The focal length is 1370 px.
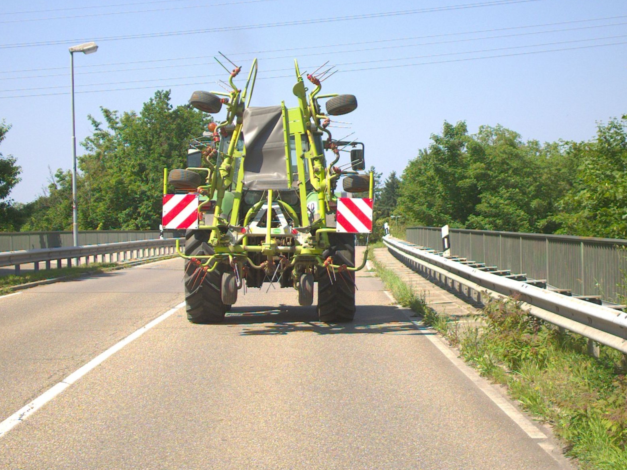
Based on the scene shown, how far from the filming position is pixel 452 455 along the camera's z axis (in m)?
8.38

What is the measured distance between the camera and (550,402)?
10.0 meters

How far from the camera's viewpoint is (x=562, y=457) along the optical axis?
8.32 metres

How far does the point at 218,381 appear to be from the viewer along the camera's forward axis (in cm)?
1179

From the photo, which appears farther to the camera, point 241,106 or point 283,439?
point 241,106

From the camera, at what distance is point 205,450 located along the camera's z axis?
845 centimetres

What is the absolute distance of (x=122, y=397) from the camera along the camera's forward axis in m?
10.8

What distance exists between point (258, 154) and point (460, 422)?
6884 mm

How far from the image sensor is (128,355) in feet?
45.7

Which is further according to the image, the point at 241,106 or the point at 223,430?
the point at 241,106

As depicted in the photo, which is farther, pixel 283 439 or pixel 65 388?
pixel 65 388

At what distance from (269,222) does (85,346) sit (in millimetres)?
2997

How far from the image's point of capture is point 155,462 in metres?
8.05

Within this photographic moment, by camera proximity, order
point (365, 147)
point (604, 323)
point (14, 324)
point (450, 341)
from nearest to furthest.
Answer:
point (604, 323), point (450, 341), point (14, 324), point (365, 147)

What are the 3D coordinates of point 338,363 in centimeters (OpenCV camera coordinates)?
(25, 124, 1334)

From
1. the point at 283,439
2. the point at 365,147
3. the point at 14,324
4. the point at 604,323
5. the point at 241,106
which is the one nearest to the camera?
the point at 283,439

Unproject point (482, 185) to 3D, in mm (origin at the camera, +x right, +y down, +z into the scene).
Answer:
(7699, -2253, 62472)

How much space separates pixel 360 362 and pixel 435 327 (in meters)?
4.06

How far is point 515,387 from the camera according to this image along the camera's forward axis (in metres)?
11.3

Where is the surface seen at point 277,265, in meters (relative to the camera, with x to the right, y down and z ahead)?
(-0.44, 0.37, 16.52)

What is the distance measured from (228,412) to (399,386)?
6.74ft

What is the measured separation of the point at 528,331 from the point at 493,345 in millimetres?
828

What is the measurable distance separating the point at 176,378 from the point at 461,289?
12531 millimetres
